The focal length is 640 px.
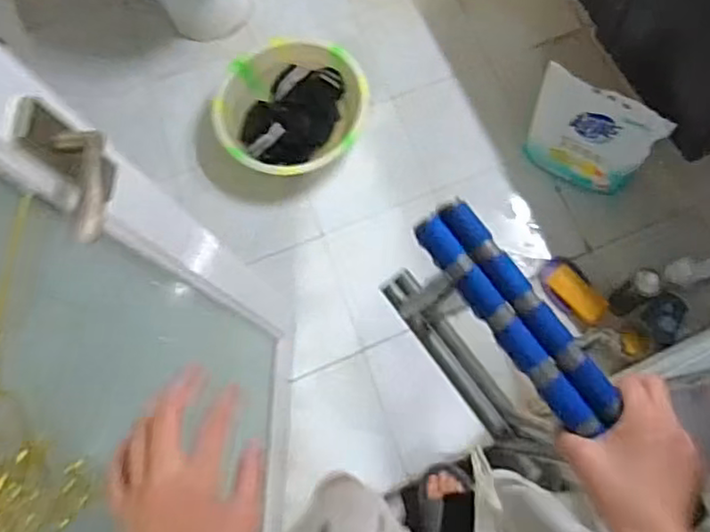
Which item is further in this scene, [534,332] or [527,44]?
[527,44]

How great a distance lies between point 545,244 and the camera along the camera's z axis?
1608 millimetres

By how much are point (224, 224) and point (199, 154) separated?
0.198m

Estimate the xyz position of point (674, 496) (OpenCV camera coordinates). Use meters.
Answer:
(0.212, 0.150, 0.425)

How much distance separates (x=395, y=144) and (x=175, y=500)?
1.270 meters

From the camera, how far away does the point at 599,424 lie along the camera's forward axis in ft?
1.554

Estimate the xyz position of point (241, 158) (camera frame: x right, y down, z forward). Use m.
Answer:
(-0.281, -0.286, 1.688)

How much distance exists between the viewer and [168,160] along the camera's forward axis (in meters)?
1.689

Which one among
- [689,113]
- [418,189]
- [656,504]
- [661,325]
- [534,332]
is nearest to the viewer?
[656,504]

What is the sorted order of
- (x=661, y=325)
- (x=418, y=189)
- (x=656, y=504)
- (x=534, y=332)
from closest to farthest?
(x=656, y=504) < (x=534, y=332) < (x=661, y=325) < (x=418, y=189)

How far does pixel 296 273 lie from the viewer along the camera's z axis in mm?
1597

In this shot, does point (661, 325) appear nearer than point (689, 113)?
No

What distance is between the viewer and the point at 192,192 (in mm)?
1680

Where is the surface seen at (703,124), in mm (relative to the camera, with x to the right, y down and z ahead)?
(667, -266, 1112)

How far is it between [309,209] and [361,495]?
0.867m

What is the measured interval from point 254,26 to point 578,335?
1.243 meters

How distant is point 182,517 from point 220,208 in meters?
1.280

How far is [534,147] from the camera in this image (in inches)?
59.86

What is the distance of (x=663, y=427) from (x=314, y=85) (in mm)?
1393

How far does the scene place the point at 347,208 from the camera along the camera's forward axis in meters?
1.618

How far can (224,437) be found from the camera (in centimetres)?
47.9

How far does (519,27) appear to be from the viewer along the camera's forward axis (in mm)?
1754

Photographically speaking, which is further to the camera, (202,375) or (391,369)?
(391,369)
